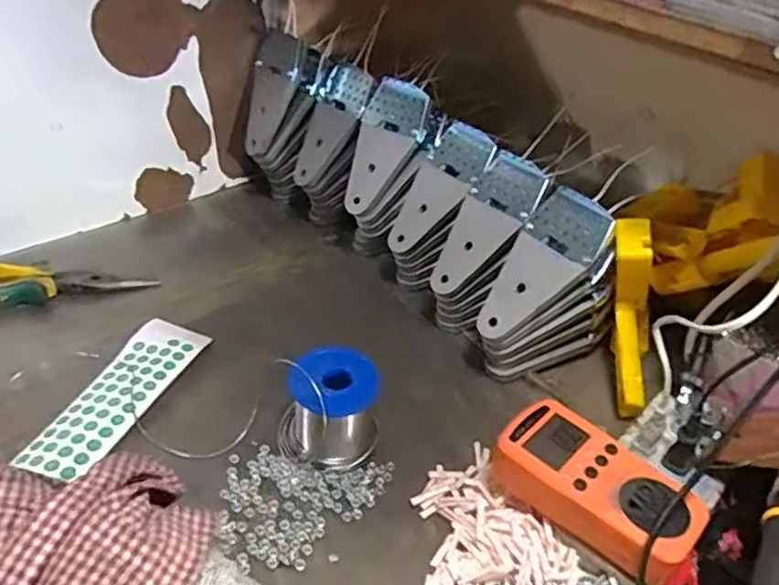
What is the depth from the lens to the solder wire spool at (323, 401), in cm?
47.3
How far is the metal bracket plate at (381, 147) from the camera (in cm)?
65.6
